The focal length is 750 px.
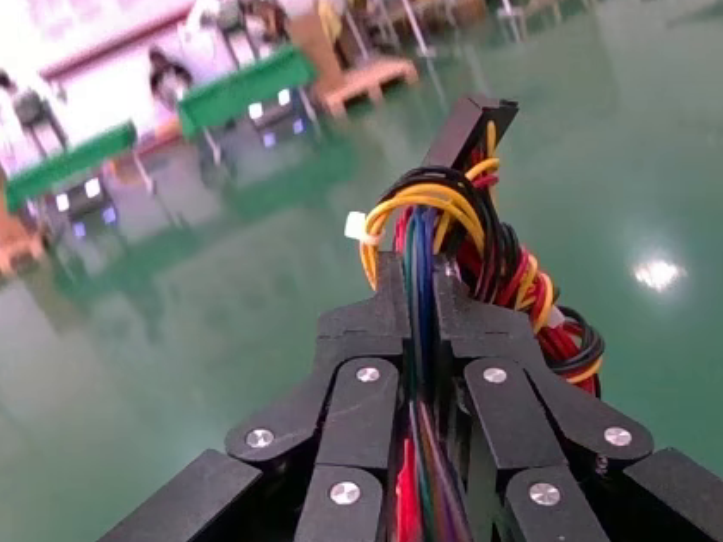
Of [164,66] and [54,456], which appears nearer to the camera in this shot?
[54,456]

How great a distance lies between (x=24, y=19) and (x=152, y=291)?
3662 millimetres

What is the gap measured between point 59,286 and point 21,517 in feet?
8.22

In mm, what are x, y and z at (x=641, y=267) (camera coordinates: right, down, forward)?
(894, -11, 2385)

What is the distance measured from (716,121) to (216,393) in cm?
239.3

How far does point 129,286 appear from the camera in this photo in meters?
4.14

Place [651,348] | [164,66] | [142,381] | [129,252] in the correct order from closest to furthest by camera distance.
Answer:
[651,348] < [142,381] < [129,252] < [164,66]

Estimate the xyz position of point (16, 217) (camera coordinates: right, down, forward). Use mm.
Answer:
(-2648, -410, 5761)

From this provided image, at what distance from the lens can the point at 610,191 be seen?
2978 mm

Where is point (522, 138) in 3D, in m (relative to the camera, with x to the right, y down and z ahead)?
(0.853, -0.703, 3.969)

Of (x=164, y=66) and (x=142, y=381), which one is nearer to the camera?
(x=142, y=381)

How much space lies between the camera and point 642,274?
2.34m

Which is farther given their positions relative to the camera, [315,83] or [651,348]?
[315,83]

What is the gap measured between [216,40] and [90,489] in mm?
5012

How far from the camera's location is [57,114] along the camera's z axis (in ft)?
21.42

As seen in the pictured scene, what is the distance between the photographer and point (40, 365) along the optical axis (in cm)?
353.2

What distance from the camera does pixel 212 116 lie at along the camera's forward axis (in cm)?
590.5

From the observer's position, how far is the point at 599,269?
2466mm

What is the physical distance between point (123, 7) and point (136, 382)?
4616mm

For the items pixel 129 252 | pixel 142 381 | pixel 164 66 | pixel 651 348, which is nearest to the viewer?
pixel 651 348

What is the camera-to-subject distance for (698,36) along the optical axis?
4452mm

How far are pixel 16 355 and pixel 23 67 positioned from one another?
139.04 inches

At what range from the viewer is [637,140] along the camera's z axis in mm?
3370
